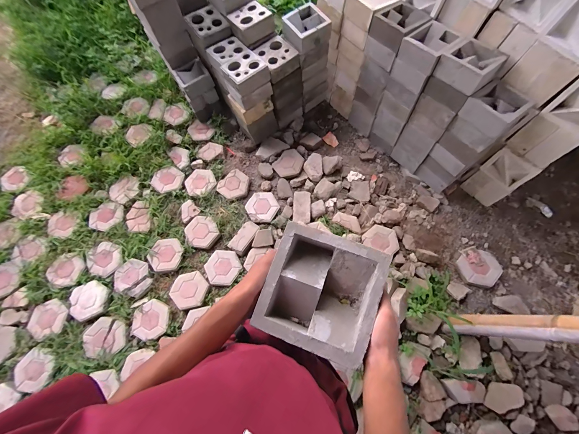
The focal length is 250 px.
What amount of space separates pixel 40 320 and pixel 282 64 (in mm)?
1919

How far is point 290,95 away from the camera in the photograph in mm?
1639

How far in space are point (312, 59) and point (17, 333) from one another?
2.21 m

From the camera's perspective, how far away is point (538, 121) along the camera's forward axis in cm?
116.1

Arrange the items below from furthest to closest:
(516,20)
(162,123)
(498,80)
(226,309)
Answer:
(162,123) > (498,80) > (516,20) > (226,309)

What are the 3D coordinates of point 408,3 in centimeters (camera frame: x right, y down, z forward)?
(60.0, -107.4, 128.3)

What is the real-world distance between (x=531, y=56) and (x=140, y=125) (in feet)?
7.32

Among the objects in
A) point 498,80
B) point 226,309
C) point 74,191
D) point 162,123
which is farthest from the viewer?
point 162,123

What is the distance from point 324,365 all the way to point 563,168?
2215 mm

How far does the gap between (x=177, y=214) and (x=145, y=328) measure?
26.84 inches

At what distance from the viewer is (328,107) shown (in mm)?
1915

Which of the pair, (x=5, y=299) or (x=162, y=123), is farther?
(x=162, y=123)

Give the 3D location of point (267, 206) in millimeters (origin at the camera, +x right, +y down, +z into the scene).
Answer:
(-143, -68, 1623)

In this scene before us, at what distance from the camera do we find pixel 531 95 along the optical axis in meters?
1.10

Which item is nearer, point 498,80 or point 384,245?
point 498,80

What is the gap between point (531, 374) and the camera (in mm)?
1322

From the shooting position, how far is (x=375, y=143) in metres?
1.82

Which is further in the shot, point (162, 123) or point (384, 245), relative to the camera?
point (162, 123)

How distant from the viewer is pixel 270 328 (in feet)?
1.44

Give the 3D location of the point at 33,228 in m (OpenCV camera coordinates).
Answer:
(-1.540, 0.067, 1.531)

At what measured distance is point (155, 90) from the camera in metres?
2.01

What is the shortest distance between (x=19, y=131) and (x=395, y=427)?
2851mm

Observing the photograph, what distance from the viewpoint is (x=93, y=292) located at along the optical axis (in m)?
1.43
